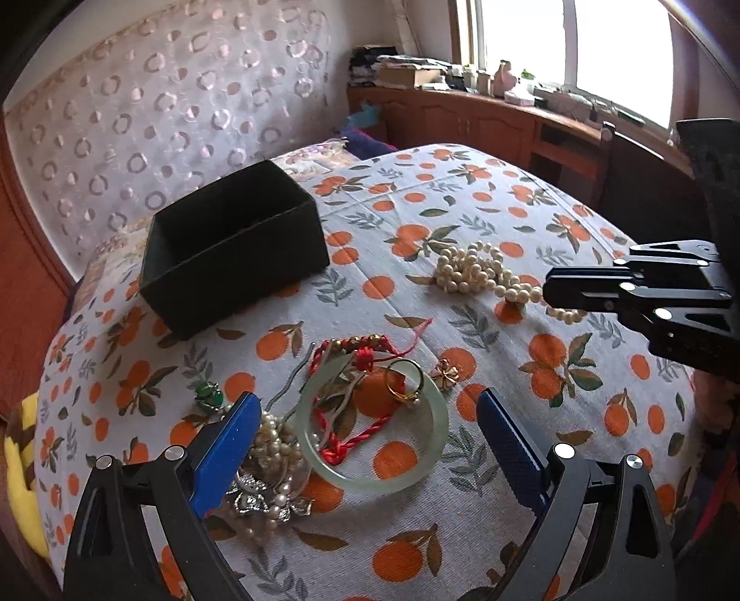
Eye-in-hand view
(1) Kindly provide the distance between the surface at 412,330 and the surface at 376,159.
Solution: It comes to 27.3 cm.
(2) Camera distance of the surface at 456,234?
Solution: About 22.0 cm from the camera.
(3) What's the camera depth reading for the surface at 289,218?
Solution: About 15.9 cm from the camera.
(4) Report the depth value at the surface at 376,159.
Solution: Around 33.5 cm.
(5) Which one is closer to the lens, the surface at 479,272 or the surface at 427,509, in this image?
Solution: Should be the surface at 427,509.
